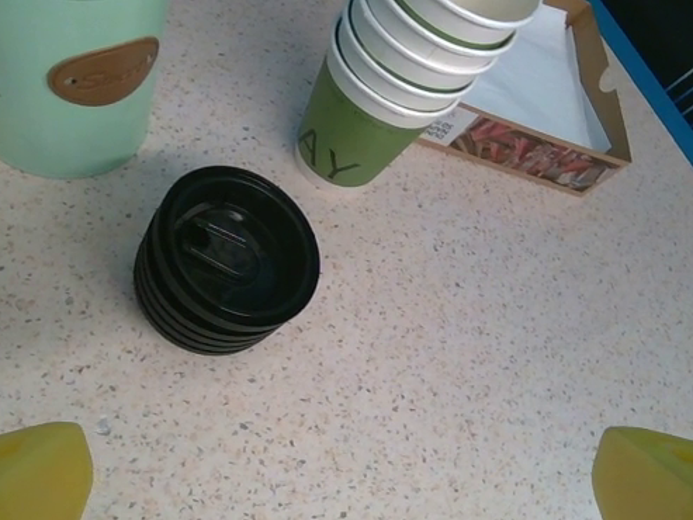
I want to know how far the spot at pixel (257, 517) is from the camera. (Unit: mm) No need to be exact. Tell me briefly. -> About 288 millimeters from the camera.
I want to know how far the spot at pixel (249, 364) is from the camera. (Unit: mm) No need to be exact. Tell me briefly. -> About 320 millimeters from the camera.
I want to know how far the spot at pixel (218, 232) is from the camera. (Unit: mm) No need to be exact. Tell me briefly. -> About 289 millimeters from the camera.
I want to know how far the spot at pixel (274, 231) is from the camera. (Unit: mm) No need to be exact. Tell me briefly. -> About 305 millimeters from the camera.
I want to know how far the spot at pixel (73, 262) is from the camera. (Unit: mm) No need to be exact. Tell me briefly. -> About 304 millimeters from the camera.
